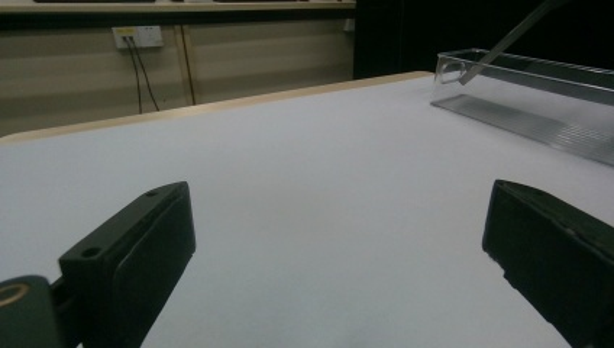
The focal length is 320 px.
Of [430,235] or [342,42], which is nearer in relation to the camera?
[430,235]

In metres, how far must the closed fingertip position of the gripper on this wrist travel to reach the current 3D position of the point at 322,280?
0.097

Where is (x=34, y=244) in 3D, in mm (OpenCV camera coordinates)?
(-187, 48, 213)

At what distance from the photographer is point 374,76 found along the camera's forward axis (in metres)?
1.492

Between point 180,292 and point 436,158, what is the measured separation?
27.3 cm

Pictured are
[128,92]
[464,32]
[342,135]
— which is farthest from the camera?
[128,92]

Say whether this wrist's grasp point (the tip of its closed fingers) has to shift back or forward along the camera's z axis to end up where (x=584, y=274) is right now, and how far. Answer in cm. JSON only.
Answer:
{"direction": "back", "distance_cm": 5.2}

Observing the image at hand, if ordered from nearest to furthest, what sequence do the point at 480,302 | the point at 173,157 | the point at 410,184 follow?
1. the point at 480,302
2. the point at 410,184
3. the point at 173,157

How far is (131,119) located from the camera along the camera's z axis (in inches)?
18.16

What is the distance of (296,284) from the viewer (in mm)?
189

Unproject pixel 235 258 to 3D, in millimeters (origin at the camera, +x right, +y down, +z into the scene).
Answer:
(-47, 55, 206)

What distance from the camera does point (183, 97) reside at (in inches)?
57.68

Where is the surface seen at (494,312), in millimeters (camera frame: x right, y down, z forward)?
(105, 78, 176)

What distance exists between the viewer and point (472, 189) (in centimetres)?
28.3

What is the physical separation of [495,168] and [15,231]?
41.2cm

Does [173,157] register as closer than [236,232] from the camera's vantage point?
No

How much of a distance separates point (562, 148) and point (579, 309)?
0.377 metres

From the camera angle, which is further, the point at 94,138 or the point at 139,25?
the point at 139,25

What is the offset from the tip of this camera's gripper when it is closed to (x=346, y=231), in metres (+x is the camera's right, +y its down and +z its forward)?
(0.019, 0.034, 0.118)

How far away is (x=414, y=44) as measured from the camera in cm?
136.4

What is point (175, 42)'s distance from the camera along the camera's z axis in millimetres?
1339

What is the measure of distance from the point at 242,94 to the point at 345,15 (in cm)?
63.5

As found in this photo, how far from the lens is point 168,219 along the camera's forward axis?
7.9cm

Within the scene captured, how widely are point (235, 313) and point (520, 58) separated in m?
0.489

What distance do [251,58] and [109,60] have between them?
61.5 cm

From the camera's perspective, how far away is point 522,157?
339 millimetres

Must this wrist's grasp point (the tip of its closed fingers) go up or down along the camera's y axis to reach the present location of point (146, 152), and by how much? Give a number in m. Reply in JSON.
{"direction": "up", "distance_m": 0.030}
